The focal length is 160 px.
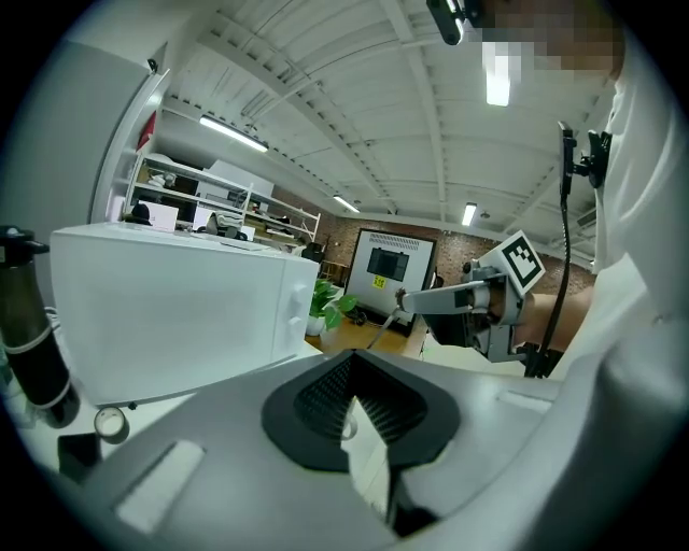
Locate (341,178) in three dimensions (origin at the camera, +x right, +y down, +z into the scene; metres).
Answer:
(-0.139, -2.376, 3.655)

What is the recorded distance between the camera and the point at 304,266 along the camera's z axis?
1.105 feet

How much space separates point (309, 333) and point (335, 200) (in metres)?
4.987

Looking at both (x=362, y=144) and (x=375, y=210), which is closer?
(x=362, y=144)

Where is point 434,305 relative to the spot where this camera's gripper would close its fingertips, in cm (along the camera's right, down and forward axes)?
(9.5, -1.7, 6.8)

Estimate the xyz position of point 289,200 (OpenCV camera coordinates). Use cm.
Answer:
(-169.5, -215.1, 434.2)

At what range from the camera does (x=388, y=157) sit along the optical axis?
2.481 m

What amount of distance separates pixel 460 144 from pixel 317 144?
7.741ft

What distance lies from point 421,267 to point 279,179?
4119 millimetres

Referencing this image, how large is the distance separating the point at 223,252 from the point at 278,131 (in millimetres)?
3330

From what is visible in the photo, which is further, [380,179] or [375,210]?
[375,210]

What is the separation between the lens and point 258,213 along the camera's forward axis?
2.899m

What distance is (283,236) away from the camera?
3306mm

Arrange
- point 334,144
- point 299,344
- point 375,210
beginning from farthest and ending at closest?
1. point 375,210
2. point 334,144
3. point 299,344

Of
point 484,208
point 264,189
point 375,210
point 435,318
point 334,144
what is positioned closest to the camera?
point 435,318

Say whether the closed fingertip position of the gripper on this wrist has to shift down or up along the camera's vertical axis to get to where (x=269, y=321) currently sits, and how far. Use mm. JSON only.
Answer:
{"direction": "down", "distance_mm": 39}

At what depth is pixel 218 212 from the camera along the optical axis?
122.2 centimetres

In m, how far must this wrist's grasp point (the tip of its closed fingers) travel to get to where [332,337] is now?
0.526

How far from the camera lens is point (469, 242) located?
12.709 feet

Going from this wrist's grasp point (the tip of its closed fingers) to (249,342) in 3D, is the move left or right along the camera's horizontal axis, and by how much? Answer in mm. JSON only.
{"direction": "left", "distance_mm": 192}

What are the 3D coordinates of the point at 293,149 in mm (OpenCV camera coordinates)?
(-1087, -2530, 2707)

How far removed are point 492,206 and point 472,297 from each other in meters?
4.257

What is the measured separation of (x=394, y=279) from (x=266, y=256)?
0.644 meters

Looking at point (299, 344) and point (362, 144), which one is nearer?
point (299, 344)

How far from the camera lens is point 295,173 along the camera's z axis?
3.382 m

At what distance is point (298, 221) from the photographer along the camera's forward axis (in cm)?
430.5

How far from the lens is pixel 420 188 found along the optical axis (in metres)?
3.181
